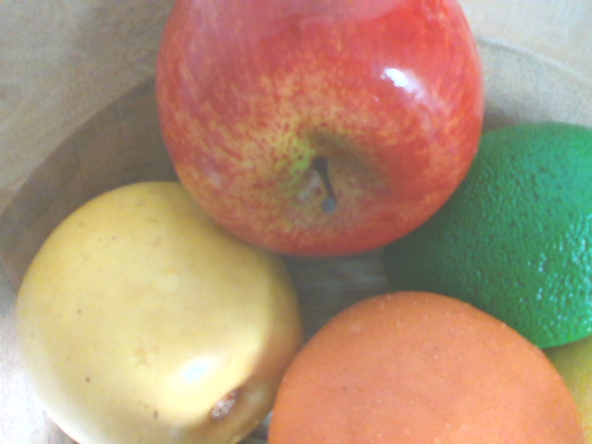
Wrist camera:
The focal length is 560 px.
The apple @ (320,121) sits 11 centimeters from the camera.
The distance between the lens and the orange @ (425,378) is 12 centimeters.
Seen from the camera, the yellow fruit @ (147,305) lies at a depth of 13 centimeters.
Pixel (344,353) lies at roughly 13 centimeters from the camera.
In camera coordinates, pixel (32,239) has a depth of 16 centimeters.
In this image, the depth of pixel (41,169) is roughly 15 centimeters.
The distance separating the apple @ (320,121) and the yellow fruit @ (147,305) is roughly 6 centimeters.
